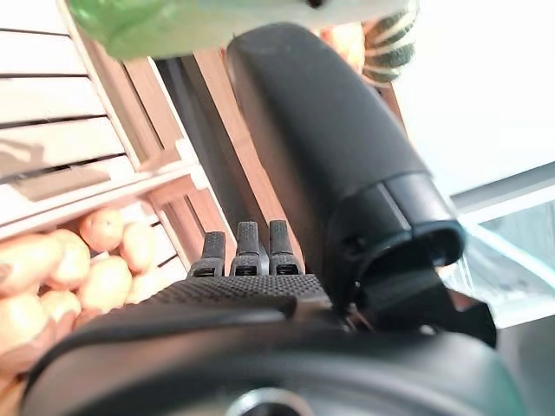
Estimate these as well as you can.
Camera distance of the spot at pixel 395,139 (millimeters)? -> 60 mm.
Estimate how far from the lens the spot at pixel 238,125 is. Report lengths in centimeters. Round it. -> 40 cm.
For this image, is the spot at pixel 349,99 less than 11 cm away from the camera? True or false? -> True.
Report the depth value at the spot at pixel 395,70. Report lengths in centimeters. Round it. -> 48 cm.
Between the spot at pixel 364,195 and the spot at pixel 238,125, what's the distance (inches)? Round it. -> 15 in.
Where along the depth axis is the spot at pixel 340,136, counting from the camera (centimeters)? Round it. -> 6 cm.
